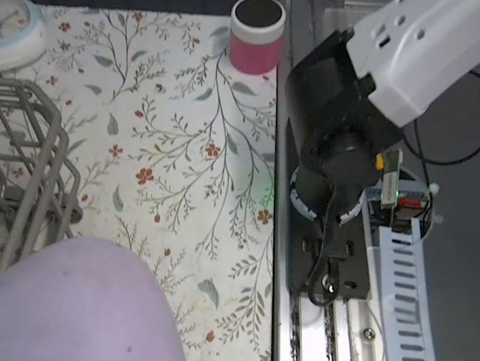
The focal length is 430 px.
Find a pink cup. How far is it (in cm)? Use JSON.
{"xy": [260, 20], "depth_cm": 49.5}
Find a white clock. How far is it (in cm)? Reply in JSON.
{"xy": [4, 30], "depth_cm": 51.8}
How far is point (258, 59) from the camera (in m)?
0.502
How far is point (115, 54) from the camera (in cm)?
53.8
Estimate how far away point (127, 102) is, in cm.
49.9
